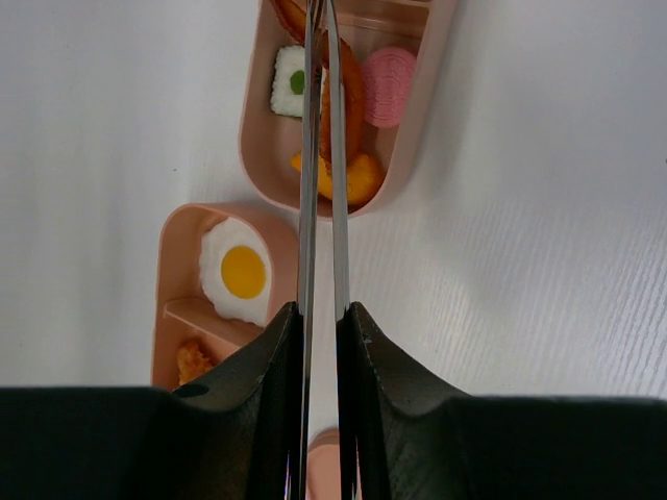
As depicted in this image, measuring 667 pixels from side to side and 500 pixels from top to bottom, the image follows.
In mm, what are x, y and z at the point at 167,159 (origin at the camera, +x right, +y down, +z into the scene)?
(-137, -77, 335)

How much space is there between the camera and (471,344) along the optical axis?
0.248 metres

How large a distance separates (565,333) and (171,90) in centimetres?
32.5

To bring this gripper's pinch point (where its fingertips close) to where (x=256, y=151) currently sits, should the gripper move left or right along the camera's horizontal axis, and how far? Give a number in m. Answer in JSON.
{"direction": "left", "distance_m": 0.045}

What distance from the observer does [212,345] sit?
34.0 cm

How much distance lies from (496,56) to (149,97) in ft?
0.873

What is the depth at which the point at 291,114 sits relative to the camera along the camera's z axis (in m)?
0.253

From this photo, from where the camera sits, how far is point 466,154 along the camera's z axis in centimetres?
23.2

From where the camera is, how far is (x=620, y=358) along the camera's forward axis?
214 mm

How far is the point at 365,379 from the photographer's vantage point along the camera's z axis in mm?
83

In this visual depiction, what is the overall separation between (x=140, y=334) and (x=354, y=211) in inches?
10.40

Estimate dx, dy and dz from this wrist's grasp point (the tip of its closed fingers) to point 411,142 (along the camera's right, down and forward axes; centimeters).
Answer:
(4.6, -8.1, 7.2)

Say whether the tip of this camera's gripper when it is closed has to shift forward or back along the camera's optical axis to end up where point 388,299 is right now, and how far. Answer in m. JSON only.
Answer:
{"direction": "forward", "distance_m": 0.119}

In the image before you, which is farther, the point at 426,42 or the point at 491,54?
the point at 491,54

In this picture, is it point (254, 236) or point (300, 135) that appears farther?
point (254, 236)

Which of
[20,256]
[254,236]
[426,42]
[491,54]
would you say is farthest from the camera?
[20,256]

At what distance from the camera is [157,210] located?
1.147ft

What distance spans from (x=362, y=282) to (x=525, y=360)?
10.9 cm

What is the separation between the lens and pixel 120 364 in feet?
1.341

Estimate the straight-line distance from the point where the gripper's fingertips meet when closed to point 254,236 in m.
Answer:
0.157

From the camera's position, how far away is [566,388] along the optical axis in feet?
0.748

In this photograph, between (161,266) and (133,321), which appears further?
(133,321)

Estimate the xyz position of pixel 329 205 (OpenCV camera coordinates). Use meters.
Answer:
(-0.002, -0.030, 0.258)

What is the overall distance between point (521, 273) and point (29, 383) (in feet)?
1.871

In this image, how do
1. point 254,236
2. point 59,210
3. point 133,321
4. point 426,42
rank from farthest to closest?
point 59,210, point 133,321, point 254,236, point 426,42

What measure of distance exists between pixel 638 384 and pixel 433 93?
0.193 m

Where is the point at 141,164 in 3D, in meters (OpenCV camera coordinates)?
(-0.165, -0.077, 0.349)
